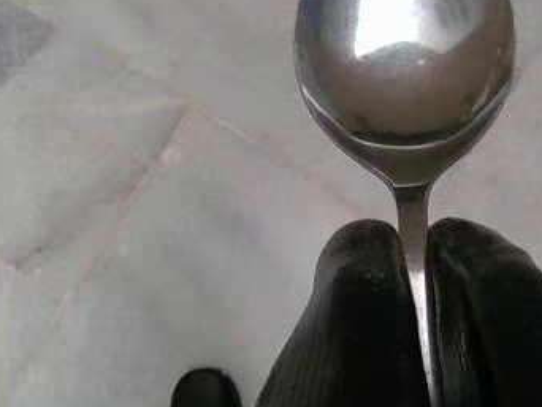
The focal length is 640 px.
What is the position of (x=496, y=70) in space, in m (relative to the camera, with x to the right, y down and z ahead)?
(0.038, -0.022, 0.104)

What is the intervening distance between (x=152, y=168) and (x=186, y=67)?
117mm

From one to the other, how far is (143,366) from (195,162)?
214mm

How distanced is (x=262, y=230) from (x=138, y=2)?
29.2 cm

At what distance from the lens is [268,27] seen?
702mm

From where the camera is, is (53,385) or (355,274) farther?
(53,385)

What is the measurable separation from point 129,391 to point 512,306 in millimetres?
622

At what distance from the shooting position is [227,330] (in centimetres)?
64.3

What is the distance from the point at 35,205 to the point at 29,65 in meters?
0.157

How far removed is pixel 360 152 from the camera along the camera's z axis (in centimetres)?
11.0

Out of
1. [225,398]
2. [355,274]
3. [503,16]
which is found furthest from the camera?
[225,398]

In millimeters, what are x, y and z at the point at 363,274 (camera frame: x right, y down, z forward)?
(10, 8, 71)

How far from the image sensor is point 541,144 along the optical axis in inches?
25.89

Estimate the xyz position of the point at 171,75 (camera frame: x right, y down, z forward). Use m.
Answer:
(-0.106, -0.138, 0.702)

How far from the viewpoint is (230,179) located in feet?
2.208

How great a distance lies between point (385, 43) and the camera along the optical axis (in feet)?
0.350

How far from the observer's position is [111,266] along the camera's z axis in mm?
667

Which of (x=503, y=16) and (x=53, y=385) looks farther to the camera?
(x=53, y=385)

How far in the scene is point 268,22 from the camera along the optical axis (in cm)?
70.3

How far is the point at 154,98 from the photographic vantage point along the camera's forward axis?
699mm

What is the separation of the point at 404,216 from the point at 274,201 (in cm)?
56.0

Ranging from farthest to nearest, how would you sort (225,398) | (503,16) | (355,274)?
(225,398), (503,16), (355,274)
